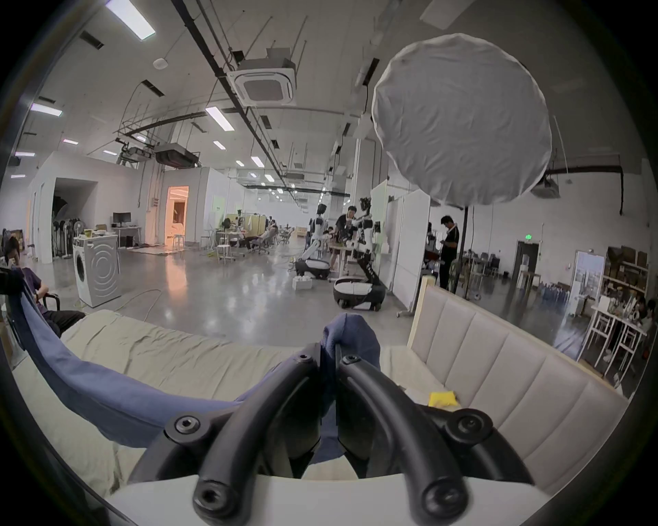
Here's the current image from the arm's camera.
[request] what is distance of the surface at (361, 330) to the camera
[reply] It's about 0.11 metres away.
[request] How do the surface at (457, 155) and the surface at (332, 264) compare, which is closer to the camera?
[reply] The surface at (457, 155) is closer.
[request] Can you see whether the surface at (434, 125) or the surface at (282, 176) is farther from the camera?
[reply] I think the surface at (282, 176).
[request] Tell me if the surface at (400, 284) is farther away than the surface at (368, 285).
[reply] yes
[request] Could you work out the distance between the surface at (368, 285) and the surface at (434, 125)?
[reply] Best guess: 2.19 metres.
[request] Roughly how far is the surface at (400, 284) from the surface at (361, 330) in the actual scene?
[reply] About 3.15 metres, straight-line.
